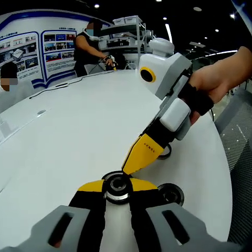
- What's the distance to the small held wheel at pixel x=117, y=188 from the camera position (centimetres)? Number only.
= 11.7
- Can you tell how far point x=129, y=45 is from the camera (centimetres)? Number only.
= 191.7
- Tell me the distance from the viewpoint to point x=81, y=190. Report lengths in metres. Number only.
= 0.074
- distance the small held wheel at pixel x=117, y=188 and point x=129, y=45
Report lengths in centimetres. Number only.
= 254.0
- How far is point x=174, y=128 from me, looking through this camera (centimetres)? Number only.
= 10.1
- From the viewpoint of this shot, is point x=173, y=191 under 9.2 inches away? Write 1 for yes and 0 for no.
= 1
